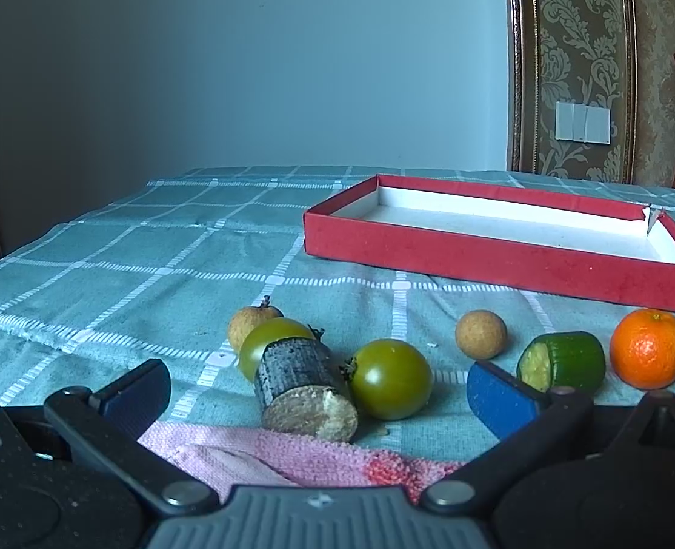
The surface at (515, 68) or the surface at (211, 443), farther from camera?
the surface at (515, 68)
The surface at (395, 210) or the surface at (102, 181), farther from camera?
the surface at (102, 181)
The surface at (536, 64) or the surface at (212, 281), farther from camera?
the surface at (536, 64)
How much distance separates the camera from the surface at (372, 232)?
32.4 cm
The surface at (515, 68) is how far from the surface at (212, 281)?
83.8 cm
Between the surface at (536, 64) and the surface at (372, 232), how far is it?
79.7 cm
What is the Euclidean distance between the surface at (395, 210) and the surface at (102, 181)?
73.6 cm
